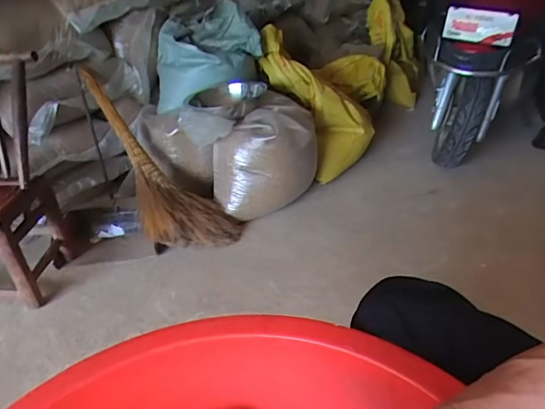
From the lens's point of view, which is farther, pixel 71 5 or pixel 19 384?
pixel 71 5

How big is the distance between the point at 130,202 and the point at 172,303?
52.8 cm

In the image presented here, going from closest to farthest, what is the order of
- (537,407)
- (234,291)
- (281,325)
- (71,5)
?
(537,407) < (281,325) < (234,291) < (71,5)

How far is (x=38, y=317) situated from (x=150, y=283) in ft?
1.00

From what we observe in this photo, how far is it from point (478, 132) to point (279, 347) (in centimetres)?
157.6

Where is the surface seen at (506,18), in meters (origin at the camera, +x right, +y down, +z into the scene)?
(0.790, -0.626, 1.512)

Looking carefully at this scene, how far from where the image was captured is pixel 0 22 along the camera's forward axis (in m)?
1.39

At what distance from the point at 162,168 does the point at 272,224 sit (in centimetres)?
42.9

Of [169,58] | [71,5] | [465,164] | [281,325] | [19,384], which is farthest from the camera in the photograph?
[465,164]

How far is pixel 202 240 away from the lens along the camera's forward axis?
4.601 feet

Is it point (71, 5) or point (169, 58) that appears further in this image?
point (169, 58)

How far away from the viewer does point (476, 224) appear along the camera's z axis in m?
1.56

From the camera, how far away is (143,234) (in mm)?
1465

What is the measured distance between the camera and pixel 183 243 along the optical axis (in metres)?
1.38

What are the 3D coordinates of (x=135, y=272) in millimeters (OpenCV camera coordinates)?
(-412, 204, 1326)

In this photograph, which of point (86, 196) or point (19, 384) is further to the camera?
point (86, 196)

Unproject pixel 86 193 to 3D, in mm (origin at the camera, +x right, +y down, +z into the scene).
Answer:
(-717, -44, 1706)

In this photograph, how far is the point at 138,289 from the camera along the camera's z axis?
1.26m

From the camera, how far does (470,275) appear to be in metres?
1.34

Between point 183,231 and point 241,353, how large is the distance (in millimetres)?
953

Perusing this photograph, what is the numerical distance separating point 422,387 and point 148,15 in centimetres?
148.3

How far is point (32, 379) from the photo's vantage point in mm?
1020

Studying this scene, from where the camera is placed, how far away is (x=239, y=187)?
149.1cm
